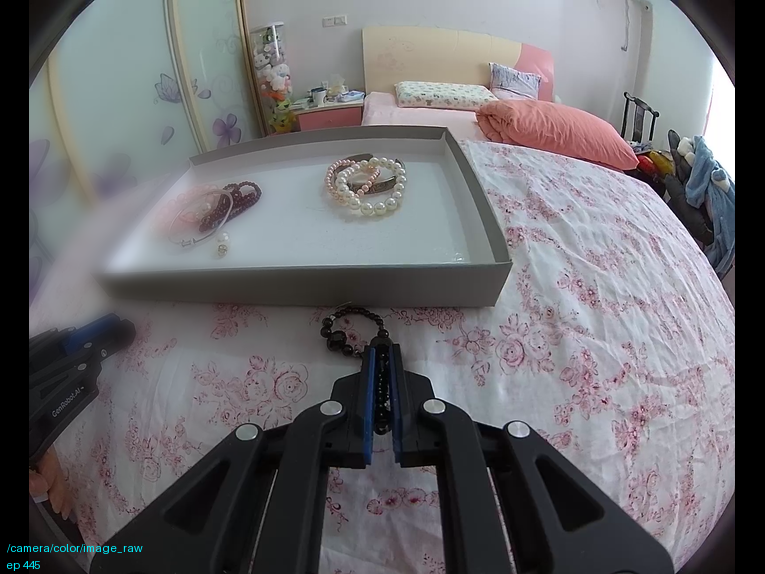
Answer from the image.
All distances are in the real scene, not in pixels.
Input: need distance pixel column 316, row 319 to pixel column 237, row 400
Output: From pixel column 316, row 319 to pixel column 237, row 400 it is 61 mm.
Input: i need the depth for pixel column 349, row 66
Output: The range from the camera to pixel column 349, row 66 is 1499 mm.
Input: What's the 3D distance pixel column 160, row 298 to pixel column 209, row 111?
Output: The estimated distance from pixel column 209, row 111 to pixel column 160, row 298 is 1654 mm.
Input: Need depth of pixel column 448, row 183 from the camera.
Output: From the viewpoint of this photo, pixel column 448, row 183 is 224 mm away.
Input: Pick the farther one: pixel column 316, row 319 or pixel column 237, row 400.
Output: Of the pair pixel column 316, row 319 and pixel column 237, row 400, the one farther out is pixel column 316, row 319.
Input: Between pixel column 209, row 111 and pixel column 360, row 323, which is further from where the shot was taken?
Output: Between pixel column 360, row 323 and pixel column 209, row 111, the object deeper in the scene is pixel column 209, row 111.
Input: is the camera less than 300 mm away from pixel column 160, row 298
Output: Yep.
